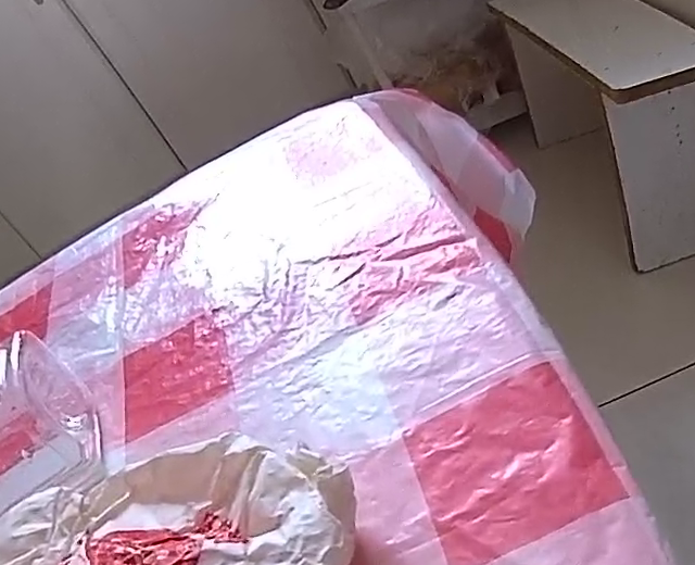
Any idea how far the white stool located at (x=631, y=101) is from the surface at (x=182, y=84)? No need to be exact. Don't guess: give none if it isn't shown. approx. 820 mm
